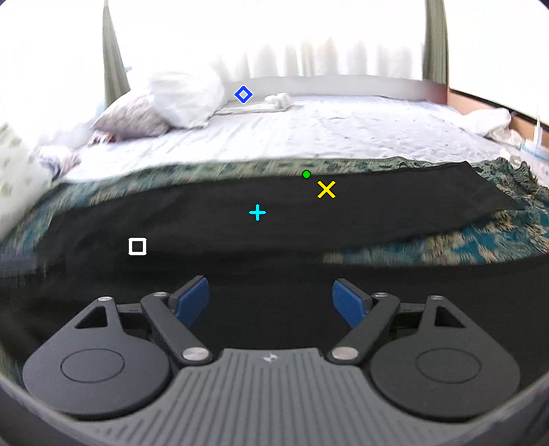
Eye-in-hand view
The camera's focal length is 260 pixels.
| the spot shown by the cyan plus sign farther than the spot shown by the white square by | 92 mm |
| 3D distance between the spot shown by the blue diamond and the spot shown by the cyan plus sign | 1383 mm |
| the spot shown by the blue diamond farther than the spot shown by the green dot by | 1006 mm |
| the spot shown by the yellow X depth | 445 mm |
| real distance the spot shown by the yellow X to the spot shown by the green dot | 71 mm |
